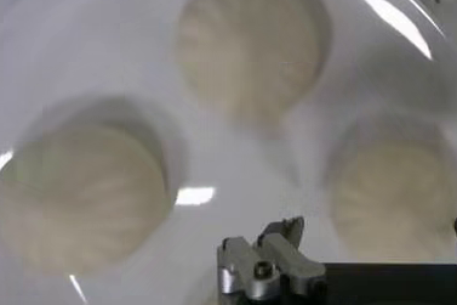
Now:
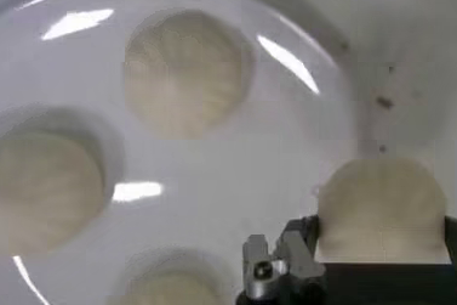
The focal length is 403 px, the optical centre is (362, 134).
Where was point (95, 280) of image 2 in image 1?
[164, 300]
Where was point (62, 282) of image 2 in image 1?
[127, 304]
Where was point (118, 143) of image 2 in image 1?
[179, 134]
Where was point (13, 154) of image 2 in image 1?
[61, 151]
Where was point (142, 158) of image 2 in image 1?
[208, 150]
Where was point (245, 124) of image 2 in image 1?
[326, 102]
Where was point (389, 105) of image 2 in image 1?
out of view
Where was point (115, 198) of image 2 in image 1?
[180, 202]
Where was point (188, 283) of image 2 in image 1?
hidden
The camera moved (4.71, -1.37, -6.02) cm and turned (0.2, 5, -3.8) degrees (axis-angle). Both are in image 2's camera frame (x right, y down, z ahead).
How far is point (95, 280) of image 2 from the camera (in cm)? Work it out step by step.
Same point in image 1: (164, 300)
Lens distortion: small
With the camera's turn undone = (164, 300) rotated by (-0.2, -5, 3.8) degrees = (107, 295)
Shift in y = 295 - 280 = 15 px
Pixels from centre = 295 - 134 = 161 px
Depth = (focal length * move down - pixels from centre * move ahead) / shift = (403 * (-1.37) - 161 * (-6.02)) / 15 = (-552.11 - (-969.22)) / 15 = 417.11 / 15 = 27.8 cm
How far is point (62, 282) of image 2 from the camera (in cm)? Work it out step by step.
Same point in image 1: (127, 304)
Lens distortion: small
With the camera's turn undone = (127, 304) rotated by (-0.2, -5, 3.8) degrees = (65, 298)
Shift in y = 298 - 282 = 16 px
Pixels from centre = 298 - 134 = 164 px
Depth = (focal length * move down - pixels from centre * move ahead) / shift = (403 * (-1.37) - 164 * (-6.02)) / 16 = (-552.11 - (-987.28)) / 16 = 435.17 / 16 = 27.2 cm
